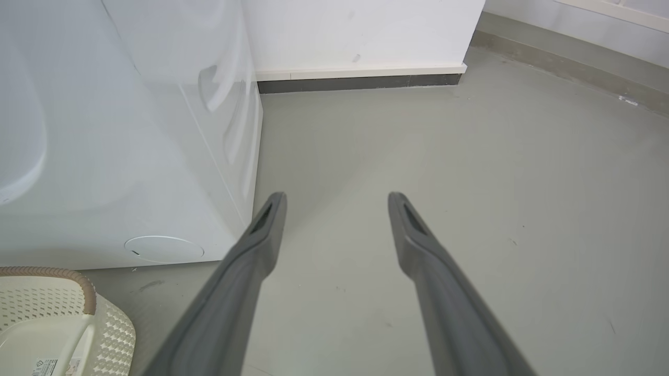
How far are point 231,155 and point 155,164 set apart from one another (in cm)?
17.3

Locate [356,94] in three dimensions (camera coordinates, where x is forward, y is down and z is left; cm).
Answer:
(88.6, -30.8, -8.1)

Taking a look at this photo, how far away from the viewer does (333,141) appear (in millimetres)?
731

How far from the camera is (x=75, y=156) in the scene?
247 mm

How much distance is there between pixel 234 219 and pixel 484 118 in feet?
2.63

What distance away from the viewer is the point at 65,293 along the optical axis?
356mm

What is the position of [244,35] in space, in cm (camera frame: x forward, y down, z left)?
(62.7, -36.3, 21.8)

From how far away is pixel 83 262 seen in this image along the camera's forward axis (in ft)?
1.38

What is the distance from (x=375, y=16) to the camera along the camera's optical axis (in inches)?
28.97

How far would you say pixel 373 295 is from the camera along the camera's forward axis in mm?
468

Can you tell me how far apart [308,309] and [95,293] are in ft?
1.00

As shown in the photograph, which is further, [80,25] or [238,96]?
[238,96]

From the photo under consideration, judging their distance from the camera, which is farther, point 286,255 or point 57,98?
point 286,255

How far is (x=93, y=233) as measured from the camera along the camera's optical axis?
0.35 m

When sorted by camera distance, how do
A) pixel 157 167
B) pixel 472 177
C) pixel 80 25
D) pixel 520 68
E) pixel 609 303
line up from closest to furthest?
pixel 80 25, pixel 157 167, pixel 609 303, pixel 472 177, pixel 520 68

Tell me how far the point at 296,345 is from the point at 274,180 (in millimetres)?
364

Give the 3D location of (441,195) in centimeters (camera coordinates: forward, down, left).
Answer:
(61.8, 2.9, -26.0)

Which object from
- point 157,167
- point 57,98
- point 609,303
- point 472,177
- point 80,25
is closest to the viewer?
point 80,25

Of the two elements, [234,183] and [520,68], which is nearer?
[234,183]

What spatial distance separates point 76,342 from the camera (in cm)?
27.8

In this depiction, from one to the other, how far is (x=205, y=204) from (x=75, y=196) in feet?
0.47

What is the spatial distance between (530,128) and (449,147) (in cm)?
30.0

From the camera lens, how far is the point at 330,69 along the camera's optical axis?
0.84 m
